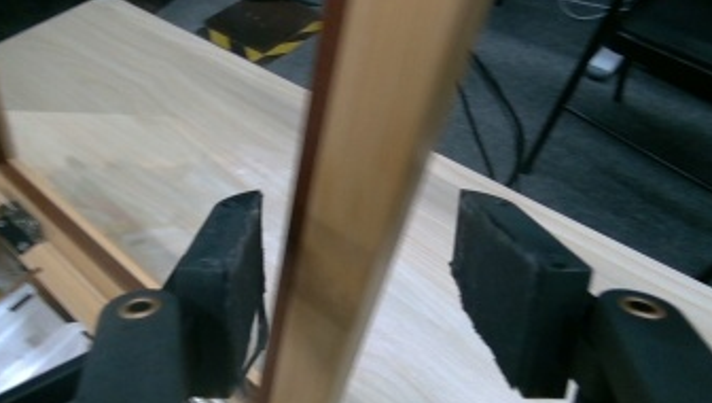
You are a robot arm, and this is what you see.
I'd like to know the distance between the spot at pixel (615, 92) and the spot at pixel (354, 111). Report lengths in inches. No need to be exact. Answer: Roughly 59 inches.
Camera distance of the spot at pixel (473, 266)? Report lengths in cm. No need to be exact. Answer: It's 9 centimetres away.
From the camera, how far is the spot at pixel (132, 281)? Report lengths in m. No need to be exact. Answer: It's about 0.18 metres away.
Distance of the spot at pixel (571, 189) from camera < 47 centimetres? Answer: no
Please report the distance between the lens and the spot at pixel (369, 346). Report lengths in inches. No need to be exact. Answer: Estimated at 10 inches.
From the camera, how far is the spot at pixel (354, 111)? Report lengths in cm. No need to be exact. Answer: 8 centimetres, roughly.
